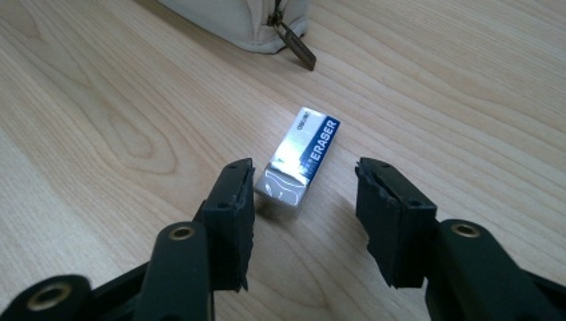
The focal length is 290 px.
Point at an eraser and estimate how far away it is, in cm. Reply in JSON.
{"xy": [287, 175], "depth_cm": 9.0}
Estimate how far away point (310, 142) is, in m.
0.095
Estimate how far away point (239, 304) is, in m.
0.095
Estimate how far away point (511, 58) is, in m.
0.160
